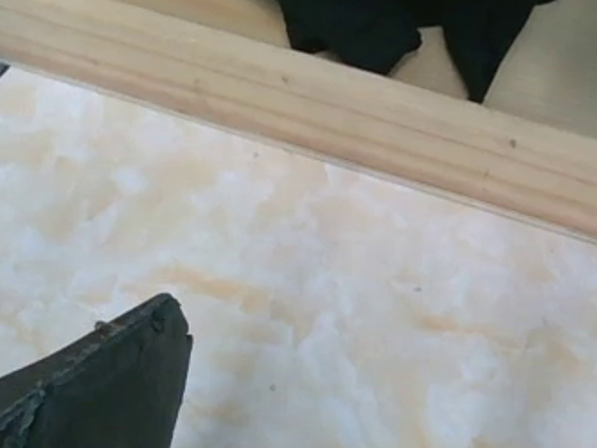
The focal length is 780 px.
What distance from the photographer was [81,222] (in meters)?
0.36

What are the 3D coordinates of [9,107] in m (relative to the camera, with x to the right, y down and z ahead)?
(-0.137, -0.057, 0.398)

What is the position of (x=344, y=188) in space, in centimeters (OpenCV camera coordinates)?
(2.3, -1.7, 37.0)

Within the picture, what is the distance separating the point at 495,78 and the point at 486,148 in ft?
0.30

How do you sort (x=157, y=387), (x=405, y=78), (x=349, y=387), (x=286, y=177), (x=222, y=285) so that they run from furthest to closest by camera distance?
(x=405, y=78) → (x=286, y=177) → (x=222, y=285) → (x=349, y=387) → (x=157, y=387)

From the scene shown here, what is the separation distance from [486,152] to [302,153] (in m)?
0.09

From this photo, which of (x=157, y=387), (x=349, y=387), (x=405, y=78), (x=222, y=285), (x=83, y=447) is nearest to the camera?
(x=83, y=447)

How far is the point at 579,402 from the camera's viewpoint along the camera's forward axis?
1.019ft

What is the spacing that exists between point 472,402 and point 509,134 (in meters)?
0.11

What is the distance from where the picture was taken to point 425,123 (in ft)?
1.09

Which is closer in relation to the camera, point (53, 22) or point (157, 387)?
point (157, 387)

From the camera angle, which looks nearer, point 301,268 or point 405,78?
point 301,268

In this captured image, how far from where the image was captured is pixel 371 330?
33.0cm

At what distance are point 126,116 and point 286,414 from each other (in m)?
0.17

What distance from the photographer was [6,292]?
343mm

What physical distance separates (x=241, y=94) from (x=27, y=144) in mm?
105

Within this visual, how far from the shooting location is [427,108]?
0.33 meters

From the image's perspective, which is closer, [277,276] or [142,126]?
[277,276]

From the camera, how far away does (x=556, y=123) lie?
39.0 cm

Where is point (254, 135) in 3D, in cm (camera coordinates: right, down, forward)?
(-2.0, -4.3, 38.4)

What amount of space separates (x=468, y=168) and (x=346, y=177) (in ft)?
0.20

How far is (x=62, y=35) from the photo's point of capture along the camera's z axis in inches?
14.94

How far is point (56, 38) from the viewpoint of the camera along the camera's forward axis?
38.2cm
